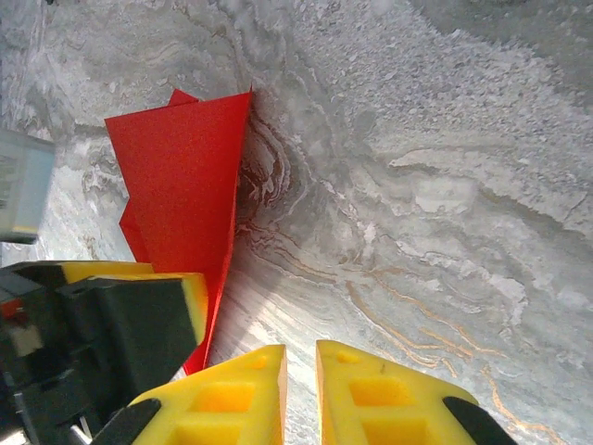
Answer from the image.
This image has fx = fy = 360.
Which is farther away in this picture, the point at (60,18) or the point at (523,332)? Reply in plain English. The point at (60,18) is deeper.
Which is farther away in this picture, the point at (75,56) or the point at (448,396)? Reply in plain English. The point at (75,56) is deeper.
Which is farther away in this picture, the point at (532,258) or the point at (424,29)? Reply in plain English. The point at (424,29) is deeper.
